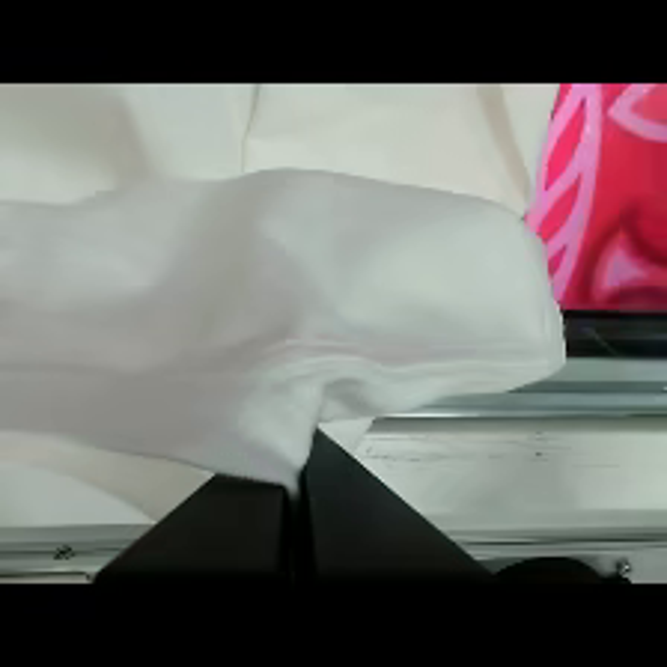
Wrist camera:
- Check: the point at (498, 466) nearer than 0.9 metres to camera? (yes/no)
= yes
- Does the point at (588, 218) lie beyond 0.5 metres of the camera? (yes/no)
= no
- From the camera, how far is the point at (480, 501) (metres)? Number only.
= 0.419
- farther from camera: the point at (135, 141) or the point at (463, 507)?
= point at (463, 507)
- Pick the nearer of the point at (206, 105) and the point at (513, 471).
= point at (206, 105)
